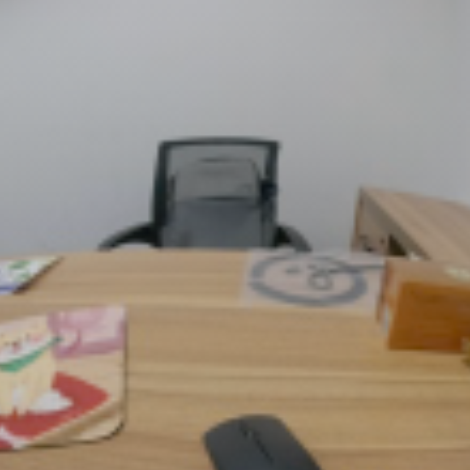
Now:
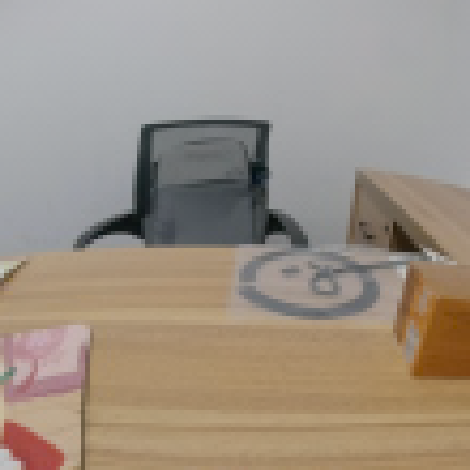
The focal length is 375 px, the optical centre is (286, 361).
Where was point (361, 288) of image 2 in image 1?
[351, 284]
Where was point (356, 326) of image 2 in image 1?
[344, 312]
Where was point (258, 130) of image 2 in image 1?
[267, 149]
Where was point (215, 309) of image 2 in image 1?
[230, 297]
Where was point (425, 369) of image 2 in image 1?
[397, 342]
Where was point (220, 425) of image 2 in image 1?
[232, 375]
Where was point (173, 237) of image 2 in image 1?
[189, 244]
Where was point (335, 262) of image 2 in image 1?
[330, 264]
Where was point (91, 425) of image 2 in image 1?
[131, 373]
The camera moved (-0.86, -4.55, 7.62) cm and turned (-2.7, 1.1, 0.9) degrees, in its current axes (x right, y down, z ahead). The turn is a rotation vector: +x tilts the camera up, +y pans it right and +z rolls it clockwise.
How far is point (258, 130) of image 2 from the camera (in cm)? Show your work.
Same point in image 1: (267, 149)
Lens distortion: too large to triangulate
Depth ≈ 99.5 cm
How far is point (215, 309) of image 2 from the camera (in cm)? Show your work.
Same point in image 1: (230, 297)
Lens distortion: small
Corrected for the turn = (230, 297) rotated by (2.7, -1.1, -0.9) degrees = (221, 279)
Shift in y = 279 - 309 = -30 px
Pixels from centre = 279 - 361 = -82 px
Depth = (focal length · move down - pixels from centre · move ahead) / shift = (375 · (-4.55) - (-82) · 7.62) / (-30) = (-1706.25 - (-624.84)) / (-30) = -1081.41 / (-30) = 36.0 cm
